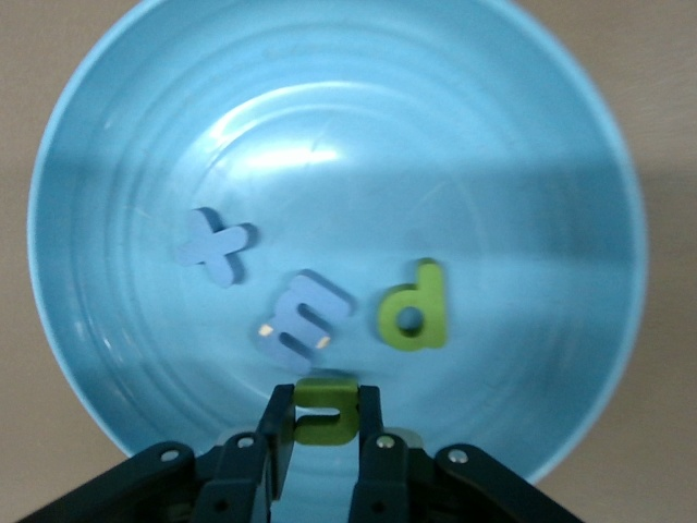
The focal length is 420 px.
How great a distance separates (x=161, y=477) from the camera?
0.10 metres

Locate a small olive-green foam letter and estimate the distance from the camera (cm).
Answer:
(326, 412), 15.8 cm

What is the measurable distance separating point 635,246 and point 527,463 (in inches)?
3.22

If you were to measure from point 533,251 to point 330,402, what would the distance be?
0.290 ft

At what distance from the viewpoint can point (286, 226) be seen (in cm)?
15.6

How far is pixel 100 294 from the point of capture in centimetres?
16.0

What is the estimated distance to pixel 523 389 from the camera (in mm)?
153

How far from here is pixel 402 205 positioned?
0.490 ft

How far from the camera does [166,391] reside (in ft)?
0.57

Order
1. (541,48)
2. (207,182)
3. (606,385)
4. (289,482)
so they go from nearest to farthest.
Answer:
(541,48) → (606,385) → (207,182) → (289,482)

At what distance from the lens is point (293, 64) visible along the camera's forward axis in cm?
13.9

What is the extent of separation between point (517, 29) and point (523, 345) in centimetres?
10.2

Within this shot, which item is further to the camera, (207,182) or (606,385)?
(207,182)

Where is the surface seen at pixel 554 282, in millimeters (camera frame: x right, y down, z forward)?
(70, 6, 145)

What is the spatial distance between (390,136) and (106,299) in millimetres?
123

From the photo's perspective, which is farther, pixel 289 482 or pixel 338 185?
pixel 289 482

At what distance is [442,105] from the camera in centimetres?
13.7

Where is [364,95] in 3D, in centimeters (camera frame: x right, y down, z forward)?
(0.4, -5.7, 14.0)
